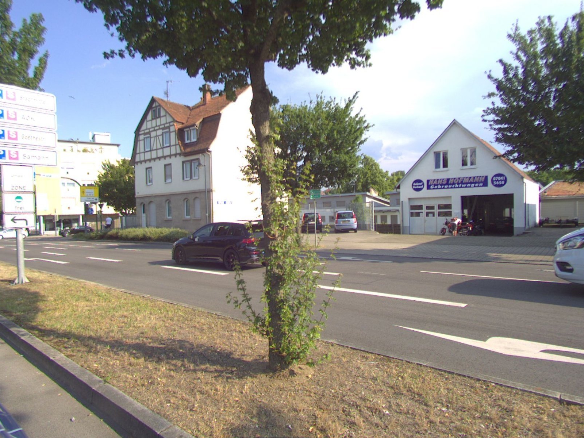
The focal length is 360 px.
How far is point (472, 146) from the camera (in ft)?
84.7

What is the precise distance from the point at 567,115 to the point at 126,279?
14017mm

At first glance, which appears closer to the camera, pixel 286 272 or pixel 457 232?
pixel 286 272

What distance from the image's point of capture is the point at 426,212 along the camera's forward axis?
28.1m

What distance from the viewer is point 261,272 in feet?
33.8

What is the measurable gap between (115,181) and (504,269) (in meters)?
38.7

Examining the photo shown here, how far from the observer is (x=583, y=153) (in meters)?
11.4

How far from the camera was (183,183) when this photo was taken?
29.1 m

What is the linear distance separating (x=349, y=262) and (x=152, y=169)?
24.5 metres

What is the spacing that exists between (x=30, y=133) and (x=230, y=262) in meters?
5.86

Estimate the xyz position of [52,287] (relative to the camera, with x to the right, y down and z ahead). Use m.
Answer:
(-5.15, 1.42, 7.57)

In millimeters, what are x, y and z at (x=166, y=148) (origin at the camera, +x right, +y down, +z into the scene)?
(-10632, -5845, 30346)

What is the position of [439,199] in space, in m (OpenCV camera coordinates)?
(10.86, -1.44, 27.49)

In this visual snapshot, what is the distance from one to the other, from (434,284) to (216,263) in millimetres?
6175

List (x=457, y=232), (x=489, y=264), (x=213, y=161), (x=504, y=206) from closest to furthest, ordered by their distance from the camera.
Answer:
(x=489, y=264) → (x=457, y=232) → (x=213, y=161) → (x=504, y=206)

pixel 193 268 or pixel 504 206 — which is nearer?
pixel 193 268

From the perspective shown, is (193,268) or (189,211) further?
(189,211)

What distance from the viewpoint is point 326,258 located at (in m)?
13.9

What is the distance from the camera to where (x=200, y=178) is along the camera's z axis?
2776cm

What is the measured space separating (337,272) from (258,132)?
761 cm

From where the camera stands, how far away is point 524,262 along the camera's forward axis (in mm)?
11749

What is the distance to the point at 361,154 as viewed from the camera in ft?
62.4

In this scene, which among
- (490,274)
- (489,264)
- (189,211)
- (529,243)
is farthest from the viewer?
(189,211)
